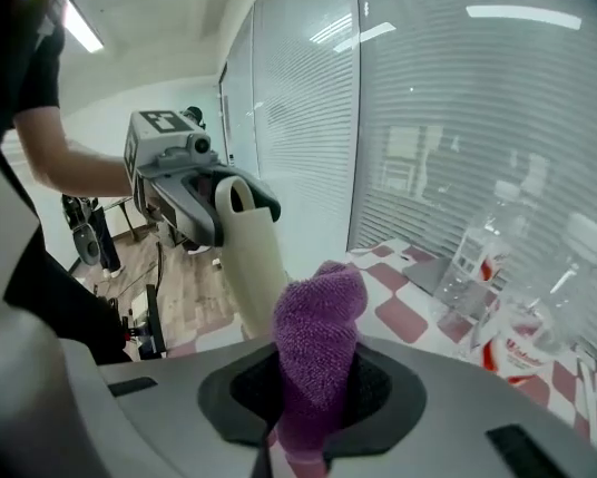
Find the distance between the spot at (x=221, y=150) and the spot at (x=170, y=191). Report lengths in cm.
330 cm
Work out how far the spot at (x=267, y=125) is from the camera's viewpoint. Report lengths in cm.
106 cm
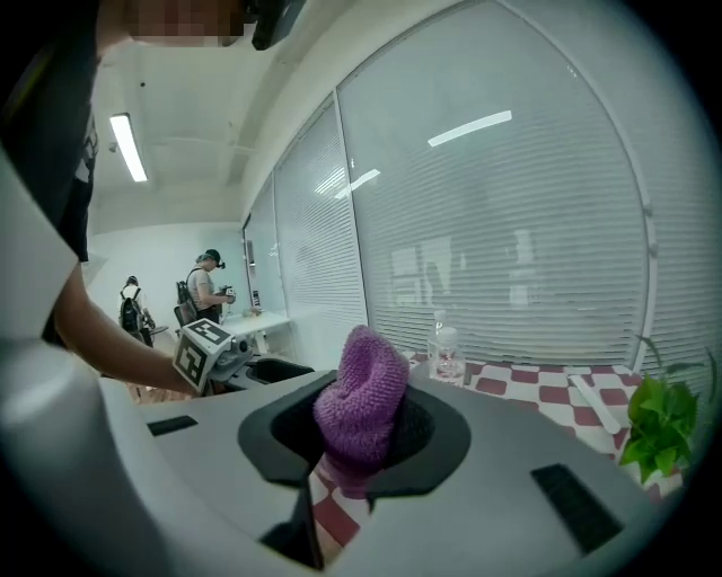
Find the distance between the spot at (x=246, y=358) and the spot at (x=273, y=360). Report lengths in cm.
4 cm
Work out how far the spot at (x=431, y=145) is from the camera's viewpoint. Report lengths in cm.
52 cm
